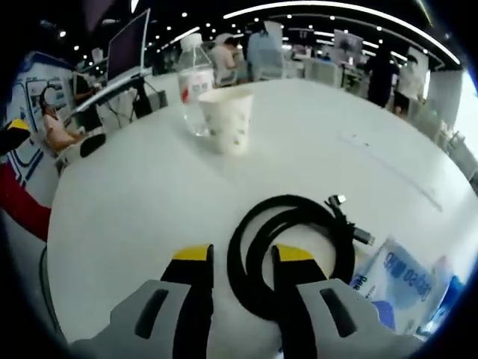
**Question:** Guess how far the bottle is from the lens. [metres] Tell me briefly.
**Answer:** Maybe 0.18 m.

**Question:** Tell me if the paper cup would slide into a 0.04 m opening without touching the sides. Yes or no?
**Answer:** no

